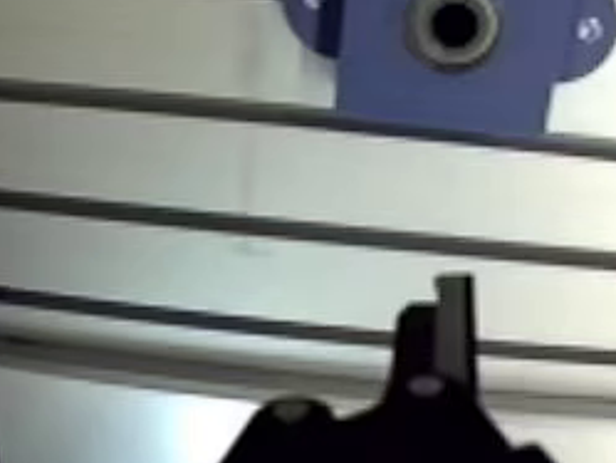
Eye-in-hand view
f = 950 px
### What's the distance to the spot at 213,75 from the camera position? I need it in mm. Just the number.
353

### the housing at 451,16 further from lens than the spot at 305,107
No.

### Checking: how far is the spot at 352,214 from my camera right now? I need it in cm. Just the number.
37.7

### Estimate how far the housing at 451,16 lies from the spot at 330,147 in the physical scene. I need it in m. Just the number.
0.078

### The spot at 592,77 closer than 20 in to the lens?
Yes.

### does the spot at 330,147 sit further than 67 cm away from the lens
No.

